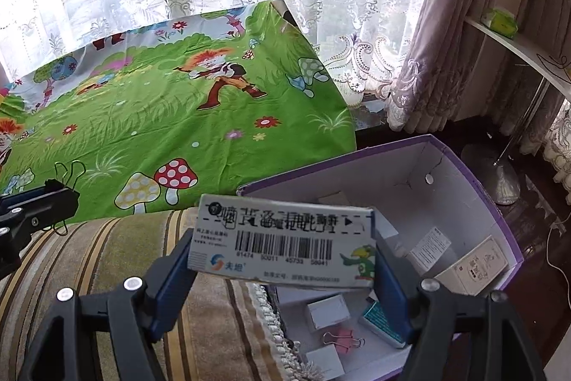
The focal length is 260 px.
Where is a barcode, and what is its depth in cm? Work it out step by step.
Position in the image: (249, 241)
Edges: (236, 241), (331, 250)
Size in the image = sqrt((331 - 236)^2 + (250 - 241)^2) = 95 px
True size: about 3.6 cm
Distance from the camera = focal length * true size / size in the image = 260 * 3.6 / 95 = 9.9 cm
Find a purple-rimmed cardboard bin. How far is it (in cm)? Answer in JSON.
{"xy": [385, 176], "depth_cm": 39.1}
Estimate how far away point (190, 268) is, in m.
0.090
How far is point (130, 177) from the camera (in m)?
0.307
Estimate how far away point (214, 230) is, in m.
0.098
